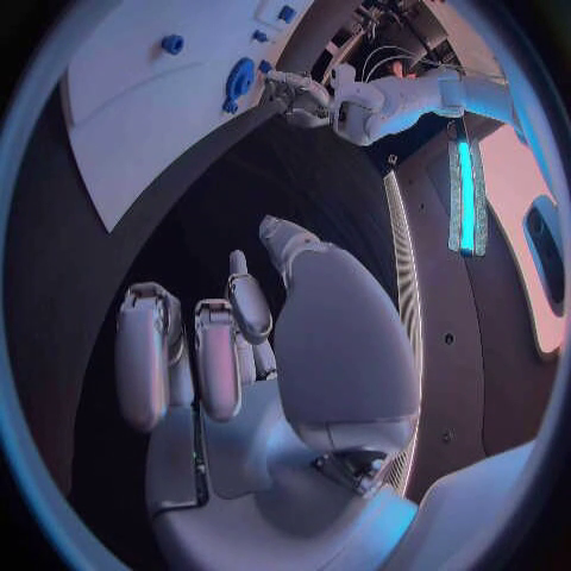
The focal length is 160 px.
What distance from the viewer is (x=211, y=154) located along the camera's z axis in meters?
0.28

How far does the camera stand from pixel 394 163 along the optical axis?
2278 millimetres

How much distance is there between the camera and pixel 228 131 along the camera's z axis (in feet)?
0.92

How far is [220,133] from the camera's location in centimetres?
25.3

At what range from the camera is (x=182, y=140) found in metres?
0.16

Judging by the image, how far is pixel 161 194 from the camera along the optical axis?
0.19 m

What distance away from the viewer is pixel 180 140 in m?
0.16

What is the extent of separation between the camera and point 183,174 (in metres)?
0.22

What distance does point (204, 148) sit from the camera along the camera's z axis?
23.1cm
